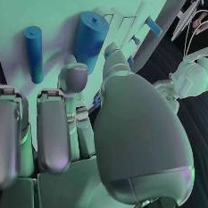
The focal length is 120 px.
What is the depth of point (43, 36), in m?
0.105
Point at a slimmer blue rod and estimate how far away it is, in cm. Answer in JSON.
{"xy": [33, 51], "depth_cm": 9.0}
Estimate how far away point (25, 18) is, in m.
0.080
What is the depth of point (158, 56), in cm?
166.1
